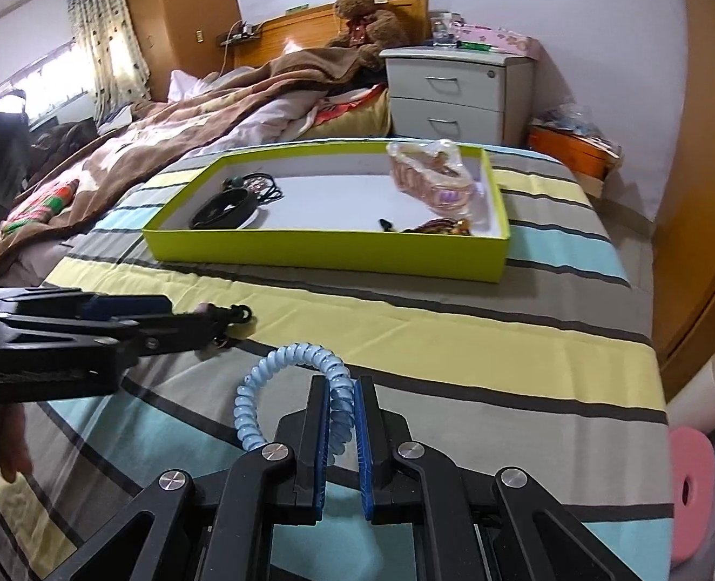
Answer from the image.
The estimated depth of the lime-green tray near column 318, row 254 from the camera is 21 centimeters.
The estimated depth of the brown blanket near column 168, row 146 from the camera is 72 centimeters.
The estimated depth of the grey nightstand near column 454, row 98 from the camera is 83 centimeters.
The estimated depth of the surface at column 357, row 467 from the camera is 13 centimeters.
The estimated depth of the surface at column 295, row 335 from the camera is 18 centimeters.
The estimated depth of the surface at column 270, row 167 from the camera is 33 centimeters.
